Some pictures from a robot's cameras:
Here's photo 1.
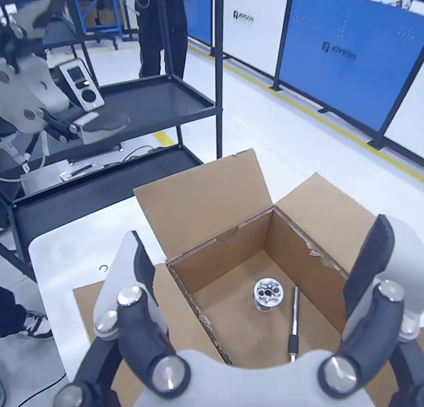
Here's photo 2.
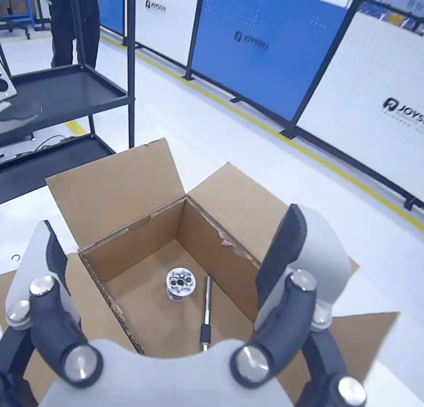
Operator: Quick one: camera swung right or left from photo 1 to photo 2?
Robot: right
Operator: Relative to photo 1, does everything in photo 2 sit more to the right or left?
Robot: left
